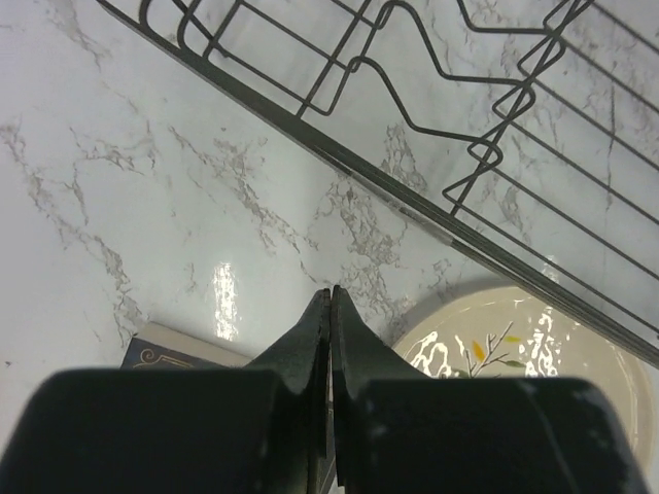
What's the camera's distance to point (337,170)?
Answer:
roughly 26.2 cm
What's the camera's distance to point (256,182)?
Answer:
roughly 25.7 cm
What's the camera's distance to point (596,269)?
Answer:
roughly 28.3 cm
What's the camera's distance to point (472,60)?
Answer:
roughly 26.6 cm
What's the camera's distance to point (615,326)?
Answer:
roughly 28.6 cm
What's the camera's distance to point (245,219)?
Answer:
roughly 25.8 cm
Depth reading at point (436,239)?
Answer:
roughly 27.1 cm
